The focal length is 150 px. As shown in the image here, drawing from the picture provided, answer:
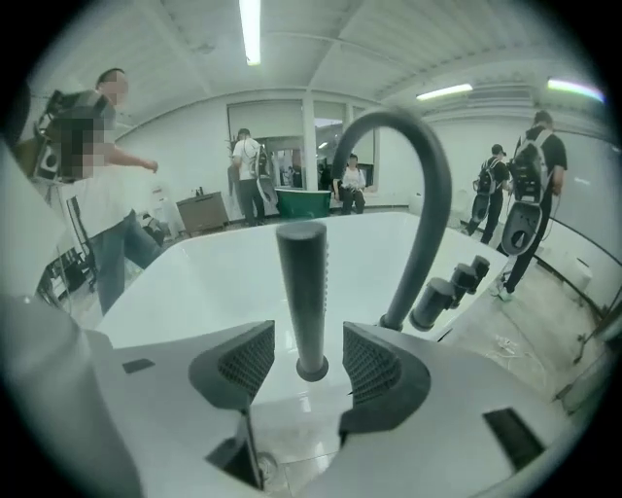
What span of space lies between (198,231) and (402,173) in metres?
5.085

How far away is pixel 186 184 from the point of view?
2.299m

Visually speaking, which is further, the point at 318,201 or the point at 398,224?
the point at 318,201

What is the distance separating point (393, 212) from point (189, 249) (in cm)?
121.7

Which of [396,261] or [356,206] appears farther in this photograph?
[356,206]

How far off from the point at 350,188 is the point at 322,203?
0.649 meters

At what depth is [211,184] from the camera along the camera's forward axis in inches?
97.14

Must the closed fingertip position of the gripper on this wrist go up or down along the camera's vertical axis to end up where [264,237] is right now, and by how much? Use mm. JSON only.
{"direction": "up", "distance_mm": 117}

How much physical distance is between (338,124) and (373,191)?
6.128 feet

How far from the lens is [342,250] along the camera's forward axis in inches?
33.13

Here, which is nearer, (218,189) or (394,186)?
(218,189)

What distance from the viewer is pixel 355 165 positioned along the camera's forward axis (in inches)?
95.78

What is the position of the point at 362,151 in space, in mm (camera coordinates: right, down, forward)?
(1300, -2409, 3038)

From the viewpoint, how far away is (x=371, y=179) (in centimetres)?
343.1

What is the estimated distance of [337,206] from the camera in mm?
3483

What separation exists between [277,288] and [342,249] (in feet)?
1.434

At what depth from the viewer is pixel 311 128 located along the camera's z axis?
2.576 metres

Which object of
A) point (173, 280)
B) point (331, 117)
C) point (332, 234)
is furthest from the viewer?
point (331, 117)

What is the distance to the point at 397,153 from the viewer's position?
3047 millimetres

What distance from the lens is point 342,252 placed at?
2.773 ft

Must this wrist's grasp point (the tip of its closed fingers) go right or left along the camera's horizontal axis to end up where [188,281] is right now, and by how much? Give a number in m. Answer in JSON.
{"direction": "left", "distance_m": 0.593}

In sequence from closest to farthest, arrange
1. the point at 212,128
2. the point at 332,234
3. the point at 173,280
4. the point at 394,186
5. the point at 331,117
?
the point at 173,280
the point at 332,234
the point at 212,128
the point at 331,117
the point at 394,186

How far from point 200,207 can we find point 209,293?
7.784 feet

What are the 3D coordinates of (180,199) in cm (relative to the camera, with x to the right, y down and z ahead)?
(-265.1, -105.5, 238.1)

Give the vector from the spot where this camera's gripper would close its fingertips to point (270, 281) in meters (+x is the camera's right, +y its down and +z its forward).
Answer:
(-0.201, 0.118, 0.683)

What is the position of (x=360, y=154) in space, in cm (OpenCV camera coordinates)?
(125.1, -233.4, 306.5)

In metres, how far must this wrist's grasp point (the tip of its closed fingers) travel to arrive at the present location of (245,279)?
0.731
